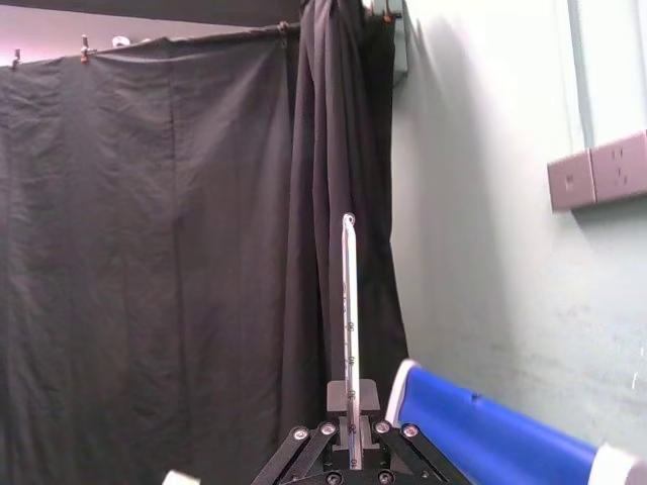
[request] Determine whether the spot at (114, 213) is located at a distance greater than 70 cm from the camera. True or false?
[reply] true
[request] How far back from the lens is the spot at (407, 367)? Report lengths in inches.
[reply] 19.8 in
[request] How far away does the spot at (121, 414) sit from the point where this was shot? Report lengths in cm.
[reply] 119.3 cm
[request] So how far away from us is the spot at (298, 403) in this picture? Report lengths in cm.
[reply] 100.2 cm
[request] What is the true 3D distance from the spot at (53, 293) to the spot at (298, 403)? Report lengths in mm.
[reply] 864 mm
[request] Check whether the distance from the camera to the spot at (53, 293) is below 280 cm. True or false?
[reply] true
